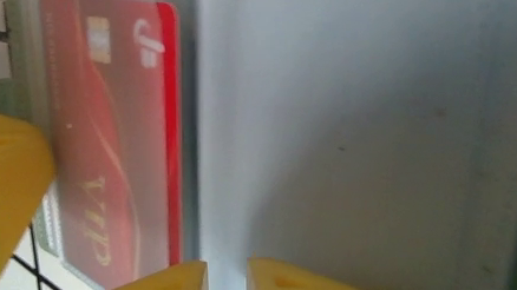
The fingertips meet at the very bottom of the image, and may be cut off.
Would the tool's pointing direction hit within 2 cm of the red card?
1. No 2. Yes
1
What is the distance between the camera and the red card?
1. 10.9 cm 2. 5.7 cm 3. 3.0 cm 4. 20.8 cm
1
